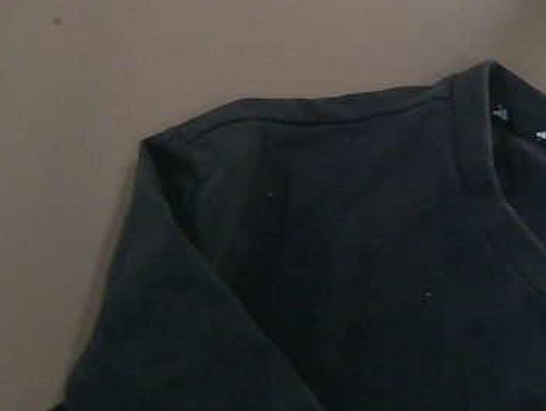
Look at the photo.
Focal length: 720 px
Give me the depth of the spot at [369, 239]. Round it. 11 in
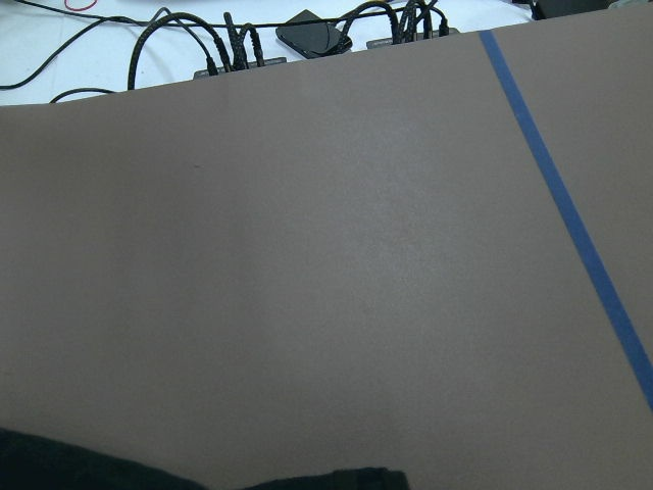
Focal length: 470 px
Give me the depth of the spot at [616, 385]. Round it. 9 in
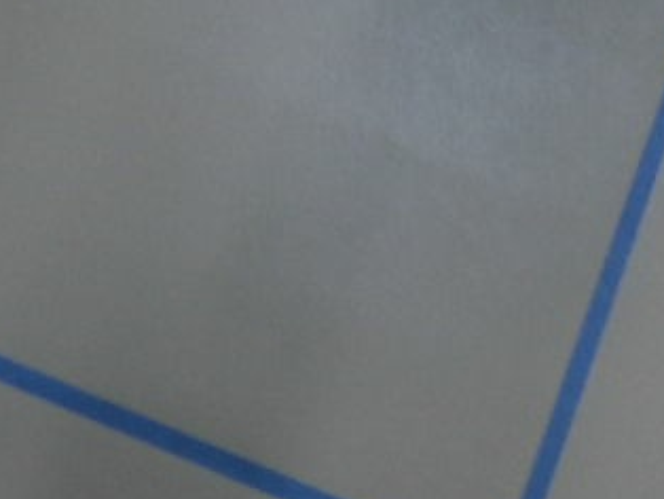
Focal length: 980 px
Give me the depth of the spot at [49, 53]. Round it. 17 in
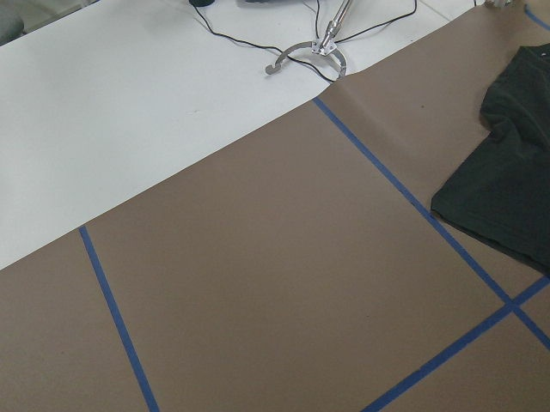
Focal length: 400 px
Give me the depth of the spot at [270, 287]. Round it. 20 in
